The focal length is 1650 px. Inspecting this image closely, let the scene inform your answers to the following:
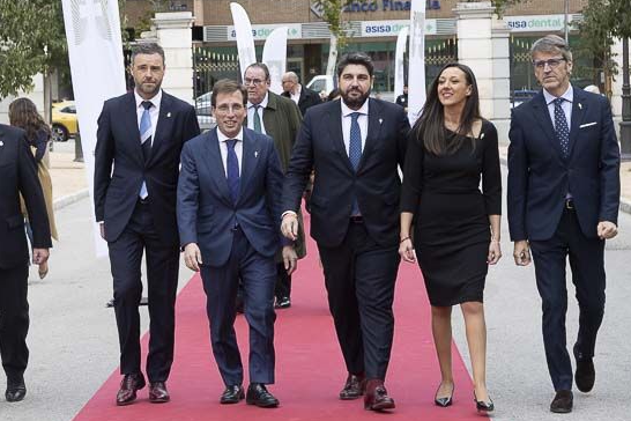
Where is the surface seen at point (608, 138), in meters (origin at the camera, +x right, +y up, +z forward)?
(1.55, 0.39, 8.89)

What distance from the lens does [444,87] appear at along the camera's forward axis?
8.53m

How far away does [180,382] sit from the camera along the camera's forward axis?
1005cm

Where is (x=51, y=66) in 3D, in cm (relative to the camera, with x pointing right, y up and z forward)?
(-558, 304, 3463)

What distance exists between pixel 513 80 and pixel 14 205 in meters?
49.8

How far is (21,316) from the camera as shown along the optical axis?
370 inches

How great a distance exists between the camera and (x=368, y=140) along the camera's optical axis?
886cm

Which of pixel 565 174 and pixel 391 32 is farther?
pixel 391 32

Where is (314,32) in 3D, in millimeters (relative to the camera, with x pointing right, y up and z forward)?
(-27, 8075, 75193)

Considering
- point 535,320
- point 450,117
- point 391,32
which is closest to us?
point 450,117

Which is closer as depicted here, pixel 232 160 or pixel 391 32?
pixel 232 160

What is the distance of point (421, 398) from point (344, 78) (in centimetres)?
186

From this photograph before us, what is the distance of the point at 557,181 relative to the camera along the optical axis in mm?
8818

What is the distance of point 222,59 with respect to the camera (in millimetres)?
48999

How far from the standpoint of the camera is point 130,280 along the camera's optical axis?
917 cm

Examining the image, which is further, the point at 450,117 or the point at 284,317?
the point at 284,317

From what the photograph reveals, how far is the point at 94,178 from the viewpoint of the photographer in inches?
379

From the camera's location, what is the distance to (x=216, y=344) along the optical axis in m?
9.09

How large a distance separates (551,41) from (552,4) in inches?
2643

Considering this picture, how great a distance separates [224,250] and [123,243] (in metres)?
0.63

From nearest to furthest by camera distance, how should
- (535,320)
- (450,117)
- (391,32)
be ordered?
(450,117) < (535,320) < (391,32)

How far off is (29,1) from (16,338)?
22.6m

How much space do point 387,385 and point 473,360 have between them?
3.80ft
